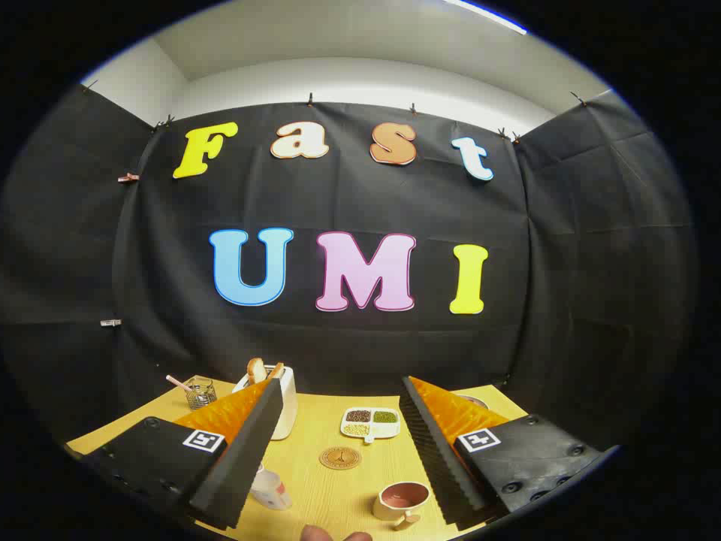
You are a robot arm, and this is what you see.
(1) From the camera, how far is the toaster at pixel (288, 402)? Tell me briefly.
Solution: Seen from the camera, the toaster at pixel (288, 402) lies at a depth of 0.506m.
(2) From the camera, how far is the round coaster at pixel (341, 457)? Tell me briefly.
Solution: Seen from the camera, the round coaster at pixel (341, 457) lies at a depth of 0.374m.
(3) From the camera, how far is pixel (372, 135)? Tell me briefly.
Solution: Seen from the camera, pixel (372, 135) lies at a depth of 0.893m.
